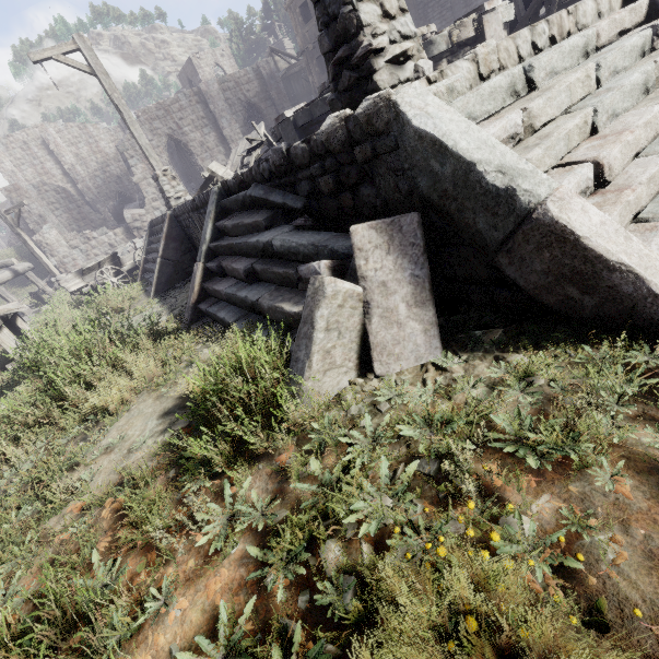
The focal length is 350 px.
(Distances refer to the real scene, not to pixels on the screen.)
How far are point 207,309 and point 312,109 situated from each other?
515 cm

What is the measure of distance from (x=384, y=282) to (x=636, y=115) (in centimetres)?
245

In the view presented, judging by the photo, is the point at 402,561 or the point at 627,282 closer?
the point at 402,561

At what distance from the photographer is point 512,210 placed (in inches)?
84.0

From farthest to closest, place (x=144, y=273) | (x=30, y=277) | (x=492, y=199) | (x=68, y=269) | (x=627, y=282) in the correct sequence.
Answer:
(x=68, y=269) > (x=30, y=277) > (x=144, y=273) > (x=492, y=199) > (x=627, y=282)

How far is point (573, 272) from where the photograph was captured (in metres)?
2.07

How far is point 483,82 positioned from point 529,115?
534 millimetres

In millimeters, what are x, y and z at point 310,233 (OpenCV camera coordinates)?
(-186, -957, 3520)

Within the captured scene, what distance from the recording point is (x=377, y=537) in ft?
5.26

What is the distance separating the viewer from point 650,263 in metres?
1.92

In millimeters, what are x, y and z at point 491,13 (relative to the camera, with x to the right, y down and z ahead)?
(3005, -5861, 6651)

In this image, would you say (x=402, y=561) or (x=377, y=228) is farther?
(x=377, y=228)

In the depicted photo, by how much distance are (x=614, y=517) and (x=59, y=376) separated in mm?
5598

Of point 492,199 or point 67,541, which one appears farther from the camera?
point 67,541

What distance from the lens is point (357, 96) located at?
332cm

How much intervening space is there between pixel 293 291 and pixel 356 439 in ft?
5.57

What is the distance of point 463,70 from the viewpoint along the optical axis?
2719mm

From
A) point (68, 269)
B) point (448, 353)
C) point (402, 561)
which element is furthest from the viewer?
point (68, 269)

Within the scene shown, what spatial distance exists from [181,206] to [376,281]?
22.1ft

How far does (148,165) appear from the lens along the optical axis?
24025 millimetres

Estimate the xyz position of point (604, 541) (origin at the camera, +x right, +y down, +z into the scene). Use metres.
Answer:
(0.98, 0.75, 1.22)

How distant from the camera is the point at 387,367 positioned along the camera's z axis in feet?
8.40

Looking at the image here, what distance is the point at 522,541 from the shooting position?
134 cm
